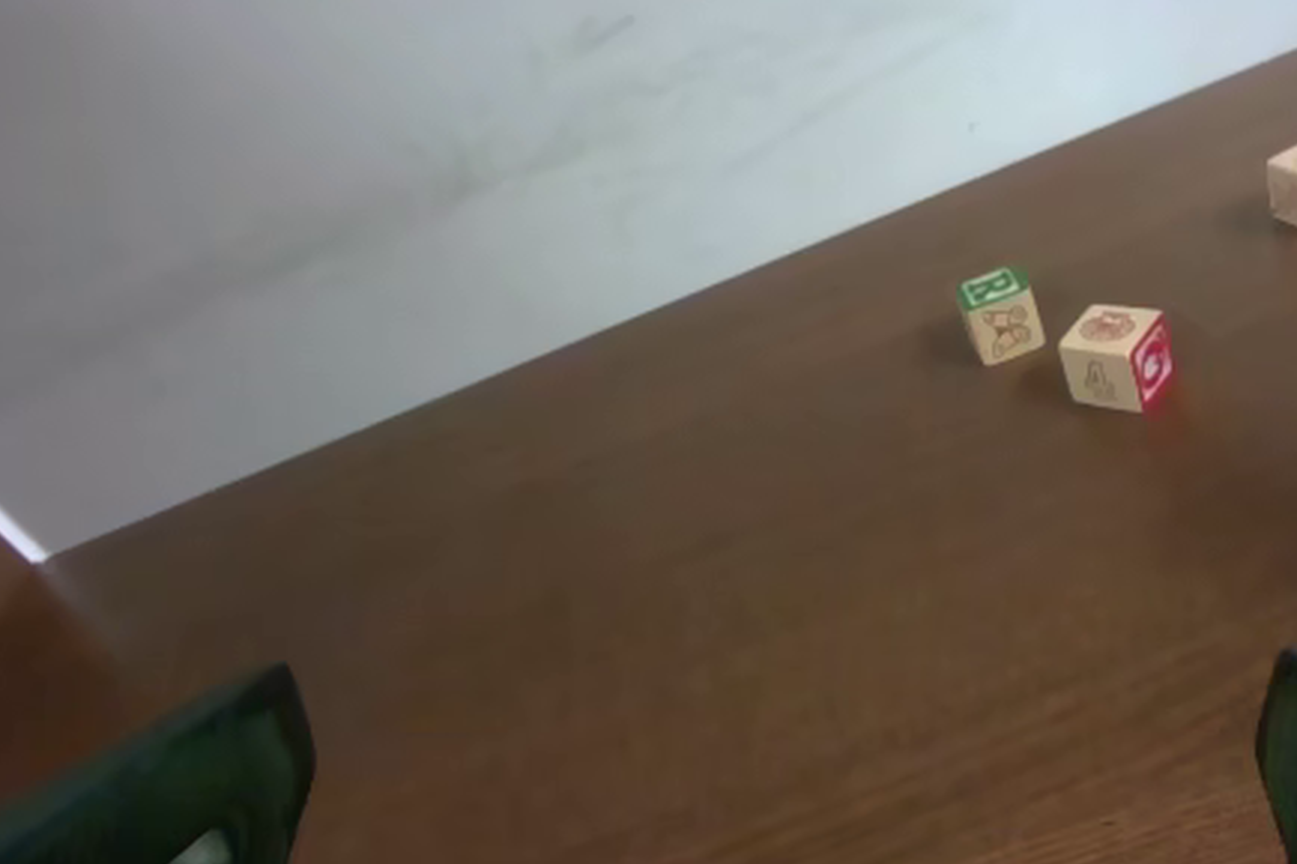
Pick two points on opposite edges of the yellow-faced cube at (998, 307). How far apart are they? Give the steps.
Physical size ≈ 3.9 cm
Opposite edges: (987, 273), (1014, 355)
Apparent size = √((1014 - 987)² + (355 - 273)²) = 86 px
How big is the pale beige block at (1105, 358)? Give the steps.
Physical size ≈ 4.2 cm
Opposite edges: (1062, 358), (1172, 358)
Apparent size = 1172 - 1062 = 110 px
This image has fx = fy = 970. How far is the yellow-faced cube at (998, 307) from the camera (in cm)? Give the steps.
Depth = focal length · physical size / apparent size = 970 · 3.9 / 86 = 44.0 cm
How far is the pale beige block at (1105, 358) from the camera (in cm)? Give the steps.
Depth = focal length · physical size / apparent size = 970 · 4.2 / 110 = 37.0 cm
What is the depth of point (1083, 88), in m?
0.599
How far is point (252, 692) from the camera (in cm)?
8.6
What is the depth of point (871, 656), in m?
0.324
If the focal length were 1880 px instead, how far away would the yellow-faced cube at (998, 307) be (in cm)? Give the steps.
Depth = focal length · physical size / apparent size = 1880 · 3.9 / 86 = 85.3 cm
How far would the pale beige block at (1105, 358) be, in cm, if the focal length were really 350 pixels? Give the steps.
Depth = focal length · physical size / apparent size = 350 · 4.2 / 110 = 13.4 cm
